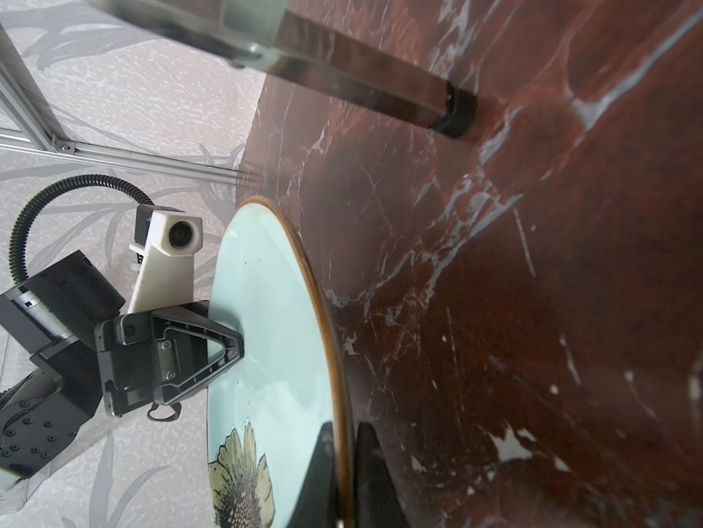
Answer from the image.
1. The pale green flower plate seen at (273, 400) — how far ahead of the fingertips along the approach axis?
60 millimetres.
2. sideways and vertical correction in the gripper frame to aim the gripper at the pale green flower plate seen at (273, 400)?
Left: 39 millimetres / down: 54 millimetres.
